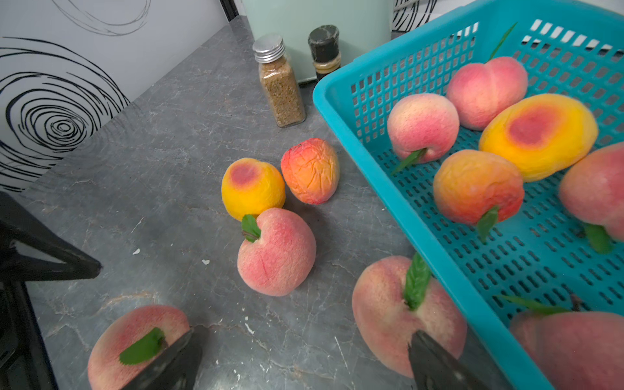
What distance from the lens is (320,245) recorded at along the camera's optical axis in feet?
0.849

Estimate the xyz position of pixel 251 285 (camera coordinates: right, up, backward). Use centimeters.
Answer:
(-4.9, -7.8, -19.8)

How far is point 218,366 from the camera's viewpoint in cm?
22.0

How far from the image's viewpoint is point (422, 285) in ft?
0.511

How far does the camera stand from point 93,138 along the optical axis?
1.616 ft

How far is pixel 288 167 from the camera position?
0.822 feet

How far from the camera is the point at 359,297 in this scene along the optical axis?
17.2cm

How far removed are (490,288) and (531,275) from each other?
0.120 feet

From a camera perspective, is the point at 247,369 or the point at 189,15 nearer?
the point at 247,369

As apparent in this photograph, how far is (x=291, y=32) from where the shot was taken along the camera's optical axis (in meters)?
0.331

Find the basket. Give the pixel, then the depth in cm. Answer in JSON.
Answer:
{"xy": [405, 47], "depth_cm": 23.8}

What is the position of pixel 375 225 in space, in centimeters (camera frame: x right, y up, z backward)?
(8.2, -3.4, -25.5)

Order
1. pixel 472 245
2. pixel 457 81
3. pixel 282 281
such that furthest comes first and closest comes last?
pixel 457 81 → pixel 472 245 → pixel 282 281

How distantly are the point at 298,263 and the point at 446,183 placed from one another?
6.02 inches

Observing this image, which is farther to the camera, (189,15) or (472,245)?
(189,15)

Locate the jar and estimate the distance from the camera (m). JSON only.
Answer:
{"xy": [282, 88], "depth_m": 0.311}

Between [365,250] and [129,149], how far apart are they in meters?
0.487

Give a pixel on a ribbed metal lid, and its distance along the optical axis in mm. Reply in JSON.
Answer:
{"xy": [269, 48], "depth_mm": 277}

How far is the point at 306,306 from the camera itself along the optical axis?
0.752ft

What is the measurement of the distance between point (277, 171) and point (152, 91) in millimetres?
493
